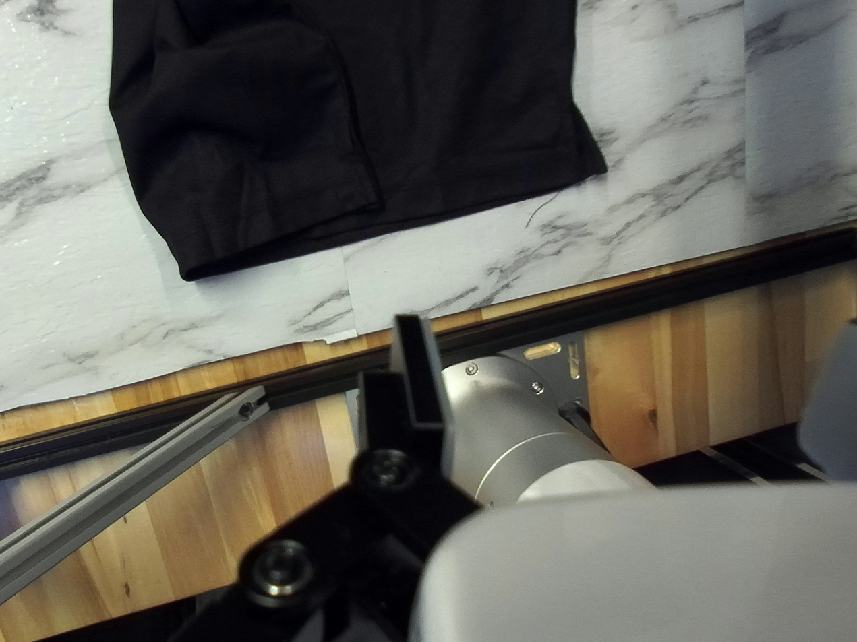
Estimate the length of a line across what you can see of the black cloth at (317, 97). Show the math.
Actual span ~ 29.9 cm
Edges: (116, 127), (572, 60)
Span in the image = sqrt((572 - 116)**2 + (127 - 60)**2) = 461 px
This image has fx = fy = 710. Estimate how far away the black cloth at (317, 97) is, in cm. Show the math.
Distance from the camera = focal length * actual span / span in the image = 710 * 29.9 / 461 = 46.0 cm
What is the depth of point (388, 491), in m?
0.102
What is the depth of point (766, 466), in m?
0.600
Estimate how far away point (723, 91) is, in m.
0.503
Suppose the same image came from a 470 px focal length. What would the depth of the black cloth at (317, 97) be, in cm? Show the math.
Distance from the camera = focal length * actual span / span in the image = 470 * 29.9 / 461 = 30.5 cm
